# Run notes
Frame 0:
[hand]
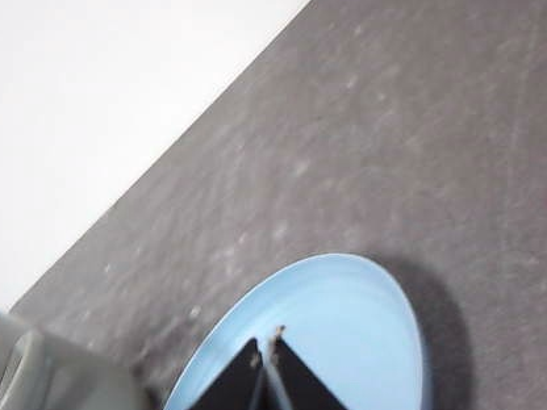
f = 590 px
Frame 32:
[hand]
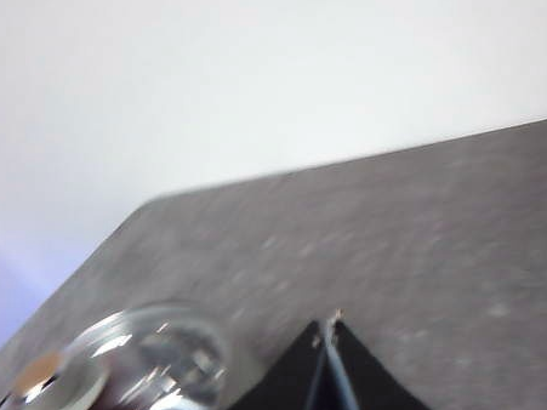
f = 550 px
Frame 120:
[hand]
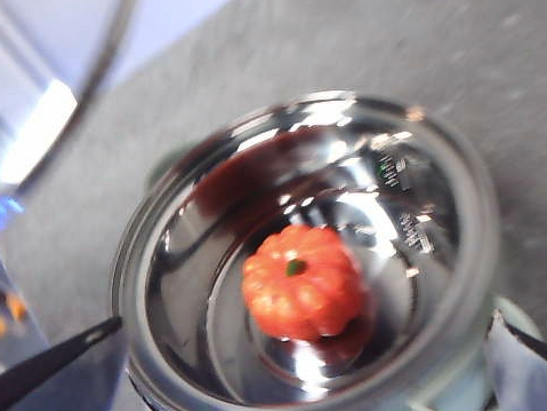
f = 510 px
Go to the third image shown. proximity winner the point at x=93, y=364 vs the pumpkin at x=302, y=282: the point at x=93, y=364
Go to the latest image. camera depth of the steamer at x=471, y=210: 0.270 metres
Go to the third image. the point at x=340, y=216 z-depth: 0.401 metres
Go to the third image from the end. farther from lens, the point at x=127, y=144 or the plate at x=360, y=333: the point at x=127, y=144
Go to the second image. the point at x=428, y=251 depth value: 0.595 metres
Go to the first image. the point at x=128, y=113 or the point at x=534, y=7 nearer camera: the point at x=534, y=7
